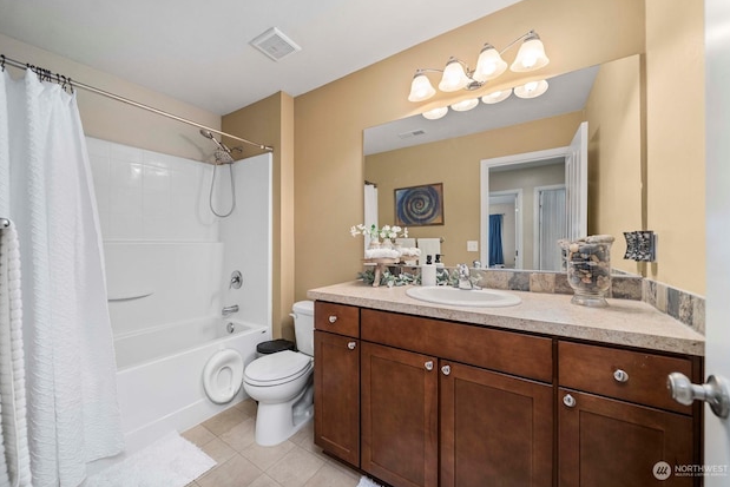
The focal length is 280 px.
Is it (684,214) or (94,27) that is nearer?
(684,214)

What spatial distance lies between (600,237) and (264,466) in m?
1.97

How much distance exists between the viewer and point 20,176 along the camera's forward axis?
130 centimetres

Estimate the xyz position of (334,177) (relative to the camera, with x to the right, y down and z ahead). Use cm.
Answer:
(-24, -52, 213)

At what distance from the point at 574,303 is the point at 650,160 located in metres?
0.64

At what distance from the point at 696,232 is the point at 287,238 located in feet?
7.37

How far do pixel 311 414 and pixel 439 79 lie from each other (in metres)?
2.35

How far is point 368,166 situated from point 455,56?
837 millimetres

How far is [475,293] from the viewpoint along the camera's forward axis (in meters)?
1.43

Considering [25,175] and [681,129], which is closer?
[681,129]

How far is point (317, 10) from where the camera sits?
1488mm

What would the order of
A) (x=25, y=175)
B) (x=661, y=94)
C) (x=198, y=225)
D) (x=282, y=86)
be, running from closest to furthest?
1. (x=661, y=94)
2. (x=25, y=175)
3. (x=282, y=86)
4. (x=198, y=225)

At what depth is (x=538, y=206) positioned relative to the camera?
1.45 m

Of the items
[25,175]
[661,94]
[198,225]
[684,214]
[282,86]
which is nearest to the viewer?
[684,214]

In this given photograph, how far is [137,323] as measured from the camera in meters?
2.20

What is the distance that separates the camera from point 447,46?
1653 mm

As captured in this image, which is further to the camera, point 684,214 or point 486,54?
point 486,54

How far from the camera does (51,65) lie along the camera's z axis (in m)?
1.80

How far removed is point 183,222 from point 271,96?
1.40 metres

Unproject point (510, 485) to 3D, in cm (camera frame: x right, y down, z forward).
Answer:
(51, 85, 98)

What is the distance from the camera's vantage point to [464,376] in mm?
1066

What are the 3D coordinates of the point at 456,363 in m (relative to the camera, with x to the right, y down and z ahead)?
(0.36, 0.47, 1.08)

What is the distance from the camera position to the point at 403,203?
1843mm
